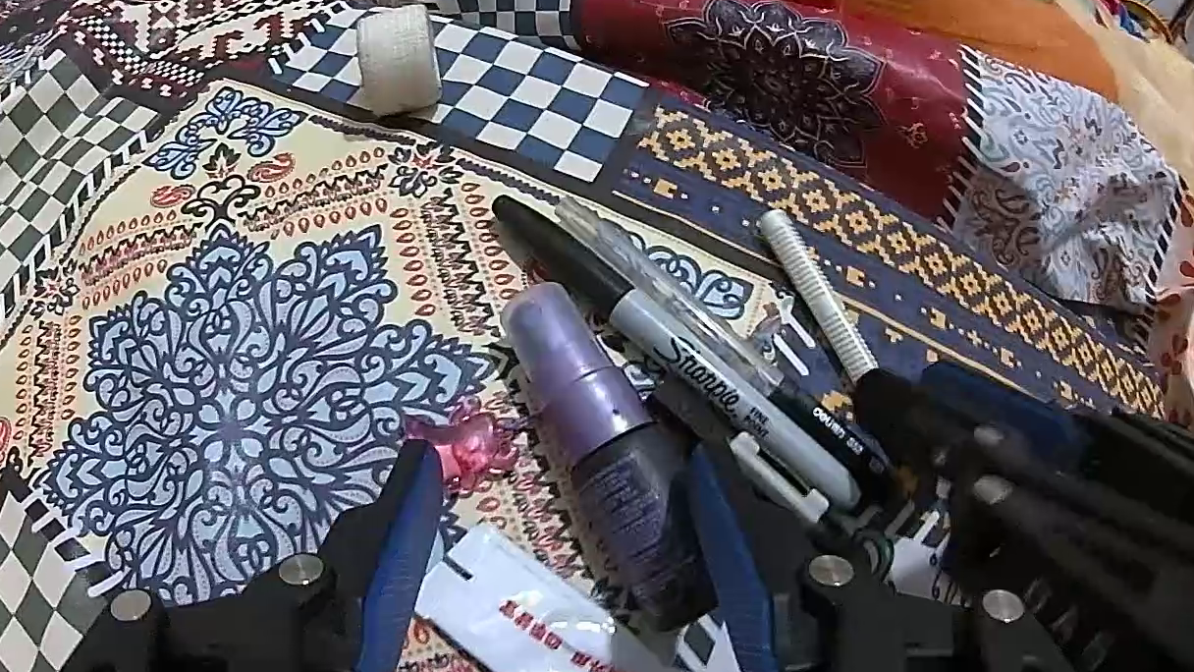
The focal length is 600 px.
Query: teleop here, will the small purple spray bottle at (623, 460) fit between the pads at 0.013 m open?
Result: no
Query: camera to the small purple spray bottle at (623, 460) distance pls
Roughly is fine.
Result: 0.13 m
